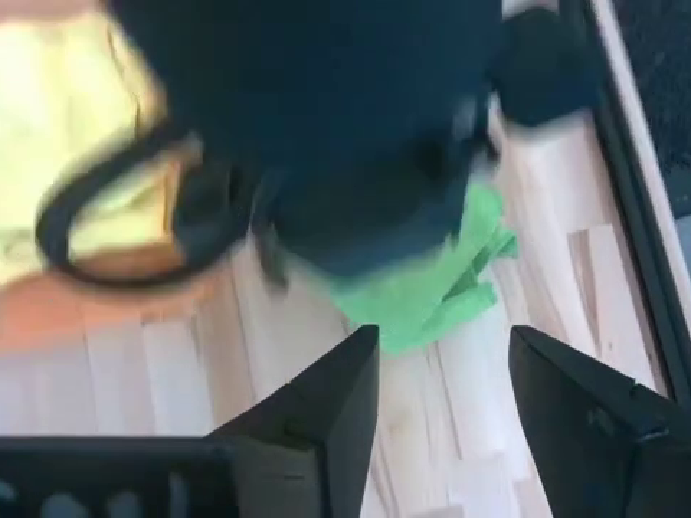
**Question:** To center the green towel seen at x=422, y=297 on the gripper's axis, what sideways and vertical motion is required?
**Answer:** 0.005 meters to the right and 0.087 meters down

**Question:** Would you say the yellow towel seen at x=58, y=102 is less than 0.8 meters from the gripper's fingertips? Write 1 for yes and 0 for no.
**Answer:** 1

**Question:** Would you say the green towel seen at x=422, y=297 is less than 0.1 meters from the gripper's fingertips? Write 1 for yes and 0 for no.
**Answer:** 0

